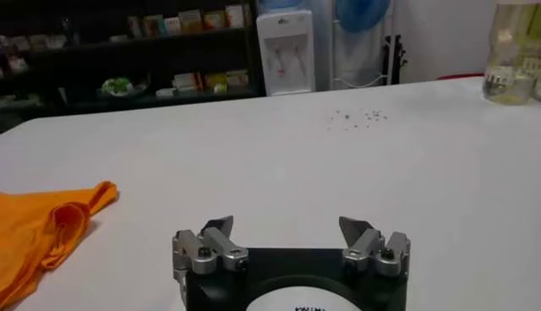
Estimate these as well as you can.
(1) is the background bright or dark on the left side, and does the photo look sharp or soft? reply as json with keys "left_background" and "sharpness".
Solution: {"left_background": "dark", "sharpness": "soft"}
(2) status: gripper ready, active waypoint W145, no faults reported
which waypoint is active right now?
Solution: waypoint W145
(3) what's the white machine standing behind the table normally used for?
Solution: it looks like a water dispenser, which is used for pouring drinking water.
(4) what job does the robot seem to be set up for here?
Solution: probably wiping up the crumbs
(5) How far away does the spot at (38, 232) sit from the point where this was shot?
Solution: 34.1 cm
